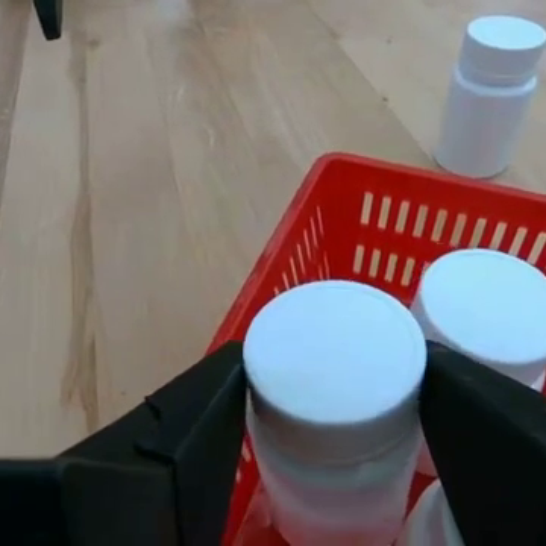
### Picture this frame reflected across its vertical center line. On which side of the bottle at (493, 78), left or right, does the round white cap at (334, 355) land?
right

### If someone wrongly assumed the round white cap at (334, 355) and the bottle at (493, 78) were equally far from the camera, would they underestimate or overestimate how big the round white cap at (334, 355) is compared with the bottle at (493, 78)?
overestimate

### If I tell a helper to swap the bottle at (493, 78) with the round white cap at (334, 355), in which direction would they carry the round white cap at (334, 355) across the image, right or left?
right

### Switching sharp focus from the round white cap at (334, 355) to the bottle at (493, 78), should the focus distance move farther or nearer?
farther

